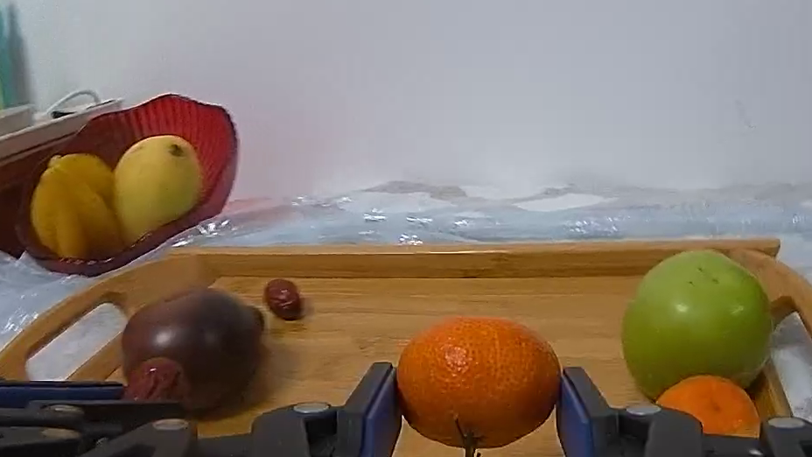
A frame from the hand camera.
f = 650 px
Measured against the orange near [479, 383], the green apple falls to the right in the image.
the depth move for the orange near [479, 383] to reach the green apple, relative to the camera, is farther
